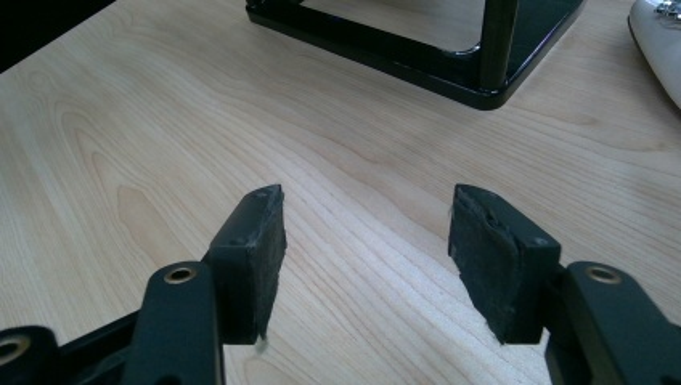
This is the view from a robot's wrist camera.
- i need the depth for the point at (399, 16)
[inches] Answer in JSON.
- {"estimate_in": 11.7}
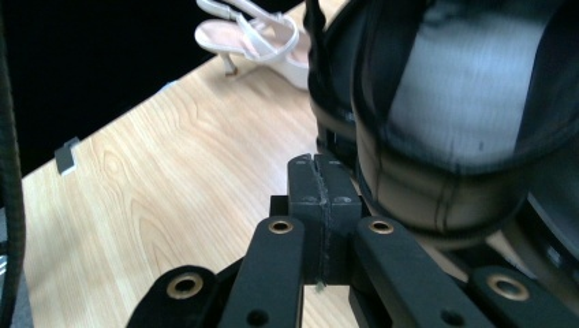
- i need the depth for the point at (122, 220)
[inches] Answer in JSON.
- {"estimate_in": 12.5}
